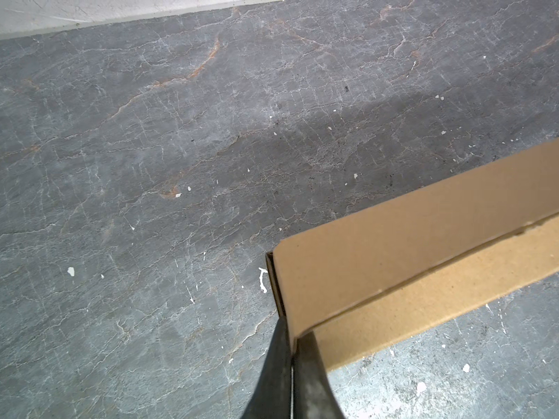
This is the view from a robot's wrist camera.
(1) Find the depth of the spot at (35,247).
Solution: 10.6 in.
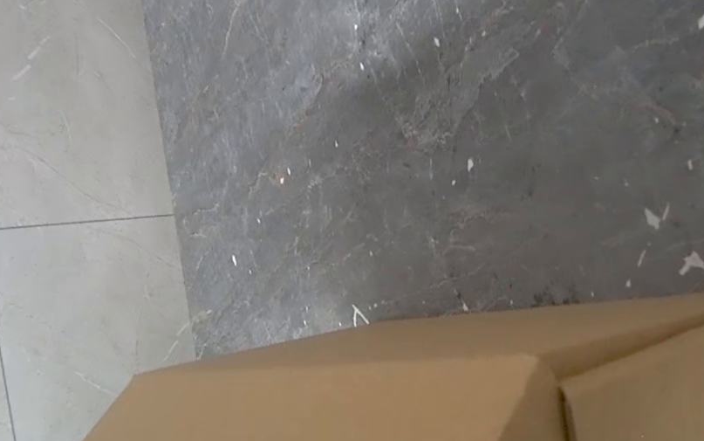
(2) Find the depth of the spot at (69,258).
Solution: 28.5 in.
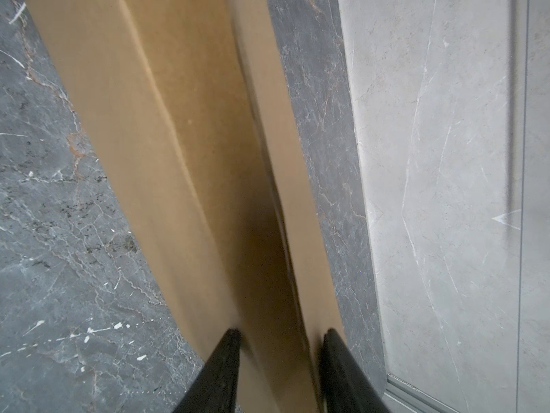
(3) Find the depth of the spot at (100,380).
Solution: 7.6 in.
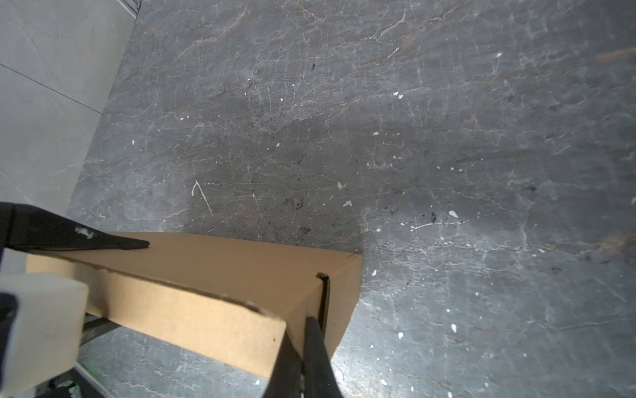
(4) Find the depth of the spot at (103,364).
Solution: 14.4 in.
